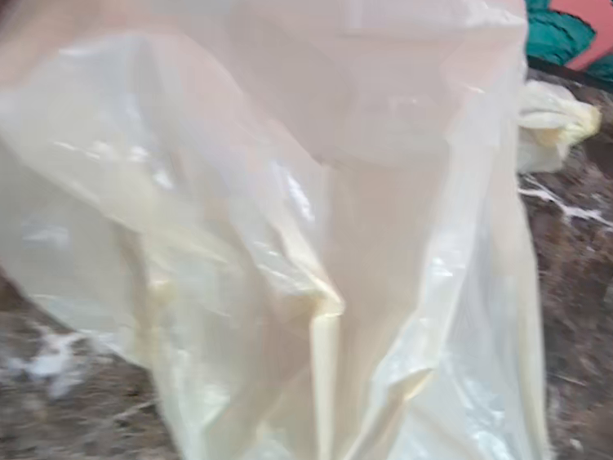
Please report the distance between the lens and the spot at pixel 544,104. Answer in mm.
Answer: approximately 407 mm
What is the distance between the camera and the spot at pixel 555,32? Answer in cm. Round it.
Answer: approximately 58 cm
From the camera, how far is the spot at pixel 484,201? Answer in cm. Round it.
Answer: approximately 24 cm
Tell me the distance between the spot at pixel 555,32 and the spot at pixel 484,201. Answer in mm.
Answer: approximately 430 mm
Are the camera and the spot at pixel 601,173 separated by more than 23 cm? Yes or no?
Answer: yes
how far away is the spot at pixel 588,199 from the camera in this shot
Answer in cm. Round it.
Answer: approximately 51 cm
